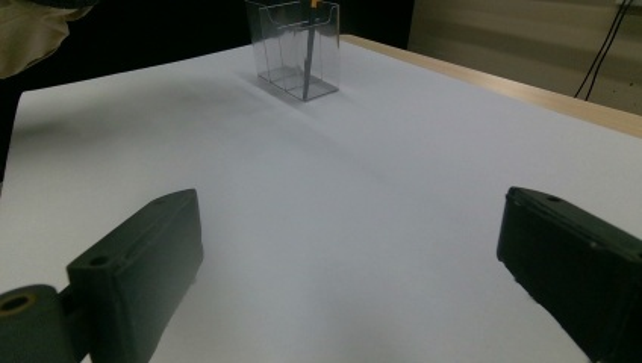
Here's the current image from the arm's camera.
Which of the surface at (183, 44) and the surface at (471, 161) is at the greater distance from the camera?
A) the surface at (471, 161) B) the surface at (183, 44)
B
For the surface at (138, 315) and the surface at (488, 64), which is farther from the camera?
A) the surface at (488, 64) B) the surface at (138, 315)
A
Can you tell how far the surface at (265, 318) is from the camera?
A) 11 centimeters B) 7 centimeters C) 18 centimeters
C
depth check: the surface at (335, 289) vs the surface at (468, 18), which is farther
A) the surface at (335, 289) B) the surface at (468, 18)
B
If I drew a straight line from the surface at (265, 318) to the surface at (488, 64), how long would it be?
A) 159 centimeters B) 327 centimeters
A
